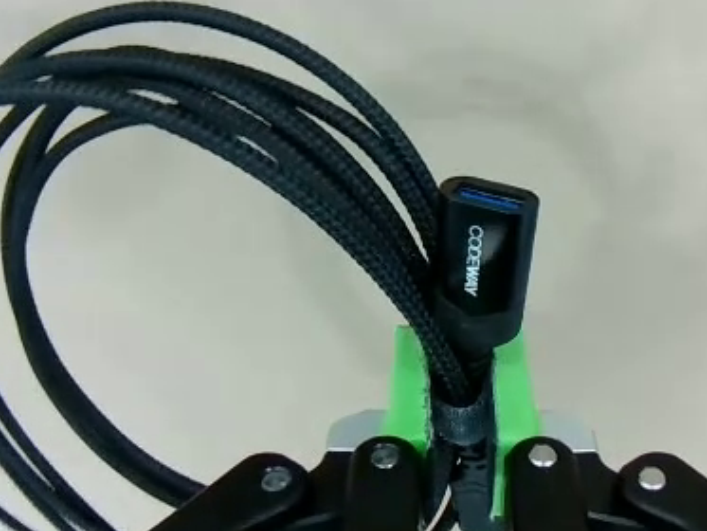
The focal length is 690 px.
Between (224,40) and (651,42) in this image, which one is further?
(224,40)

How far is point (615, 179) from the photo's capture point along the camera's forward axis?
0.879ft

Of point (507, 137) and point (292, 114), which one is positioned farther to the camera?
point (507, 137)

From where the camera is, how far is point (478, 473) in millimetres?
143

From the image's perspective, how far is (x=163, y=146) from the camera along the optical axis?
29.5cm

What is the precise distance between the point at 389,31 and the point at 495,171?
72mm

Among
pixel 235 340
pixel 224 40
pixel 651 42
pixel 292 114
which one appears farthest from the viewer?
pixel 235 340

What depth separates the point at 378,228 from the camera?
13.1 centimetres

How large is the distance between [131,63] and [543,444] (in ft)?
0.33

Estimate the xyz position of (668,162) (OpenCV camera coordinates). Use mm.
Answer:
(129, -42, 261)

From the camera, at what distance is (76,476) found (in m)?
0.40

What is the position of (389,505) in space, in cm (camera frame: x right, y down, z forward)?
(0.5, 3.5, 9.6)

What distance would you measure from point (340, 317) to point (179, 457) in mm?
139

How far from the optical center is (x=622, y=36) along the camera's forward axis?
0.800ft

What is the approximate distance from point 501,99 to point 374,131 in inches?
5.65

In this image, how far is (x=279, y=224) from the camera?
0.989ft

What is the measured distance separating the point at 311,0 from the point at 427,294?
0.17 meters

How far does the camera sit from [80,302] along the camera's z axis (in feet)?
1.11

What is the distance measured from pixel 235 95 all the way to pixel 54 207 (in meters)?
0.23

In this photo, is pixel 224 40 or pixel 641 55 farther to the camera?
pixel 224 40

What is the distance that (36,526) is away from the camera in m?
0.43

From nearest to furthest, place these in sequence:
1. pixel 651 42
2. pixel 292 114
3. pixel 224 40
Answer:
pixel 292 114
pixel 651 42
pixel 224 40

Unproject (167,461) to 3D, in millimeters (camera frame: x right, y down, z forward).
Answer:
(-108, 113, 376)
